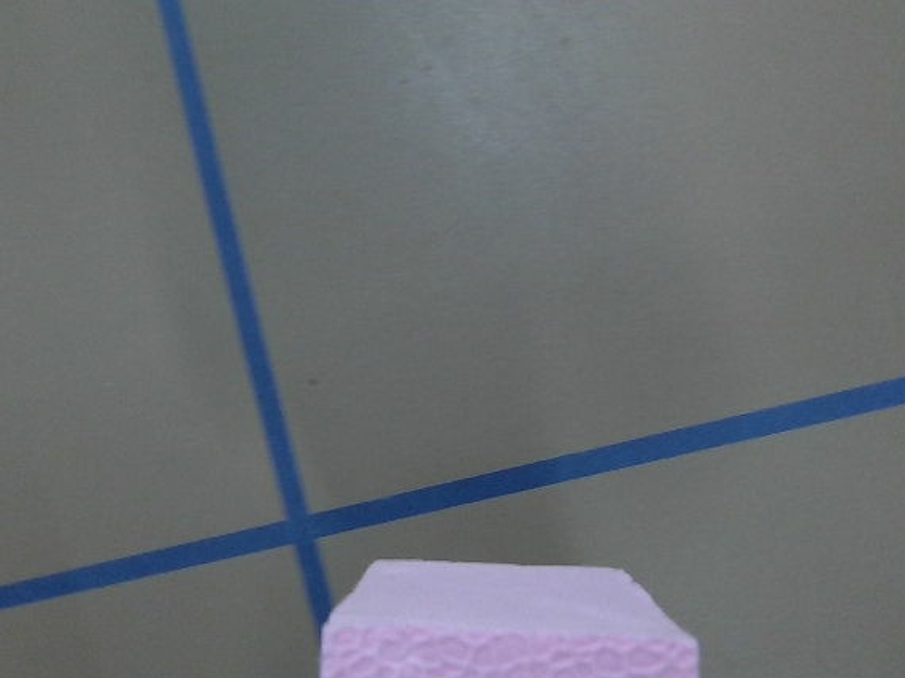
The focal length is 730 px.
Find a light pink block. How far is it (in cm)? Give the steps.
Position in the image: (458, 662)
Edge pixels: (323, 661), (697, 661)
Size in the image = 697 − 323 = 374 px
Actual size ≈ 5.9 cm
Distance = focal length × actual size / size in the image = 730 × 5.9 / 374 = 11.5 cm
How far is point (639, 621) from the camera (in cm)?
12.2
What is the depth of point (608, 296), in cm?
28.8
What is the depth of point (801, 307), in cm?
28.0
